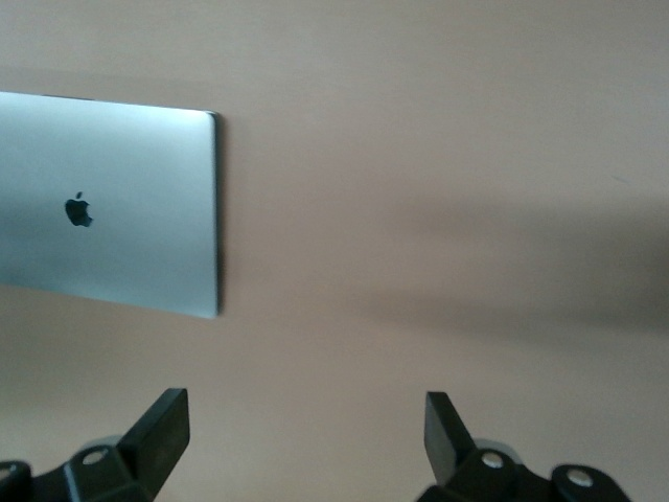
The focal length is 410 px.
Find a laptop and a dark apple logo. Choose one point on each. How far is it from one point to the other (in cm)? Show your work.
Laptop: pixel (108, 183), depth ≈ 40.4 cm
Dark apple logo: pixel (75, 208), depth ≈ 41.9 cm
Difference across the image ≈ 4.9 cm
Depth difference = 41.9 - 40.4 = 1.5 cm
Straight-line distance = √(difference across the image² + depth difference²) = √(4.9² + 1.5²) = 5.1 cm
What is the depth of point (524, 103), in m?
0.334
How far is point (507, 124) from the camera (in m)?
0.341
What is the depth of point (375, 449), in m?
0.462
